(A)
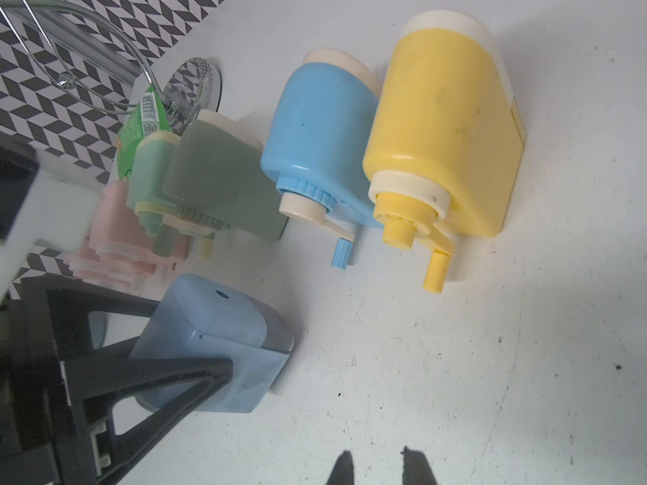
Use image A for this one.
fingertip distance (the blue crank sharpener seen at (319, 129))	13.8 cm
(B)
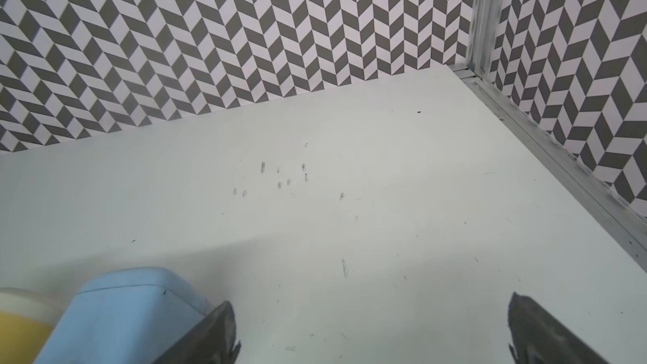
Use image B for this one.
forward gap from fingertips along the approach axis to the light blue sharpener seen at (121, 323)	2.7 cm
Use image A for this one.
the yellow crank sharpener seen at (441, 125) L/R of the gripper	right
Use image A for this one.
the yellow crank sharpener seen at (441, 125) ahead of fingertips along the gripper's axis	7.5 cm
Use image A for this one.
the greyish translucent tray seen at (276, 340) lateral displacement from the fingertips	left: 5.5 cm
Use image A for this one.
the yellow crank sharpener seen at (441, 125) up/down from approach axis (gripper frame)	up: 7.9 cm
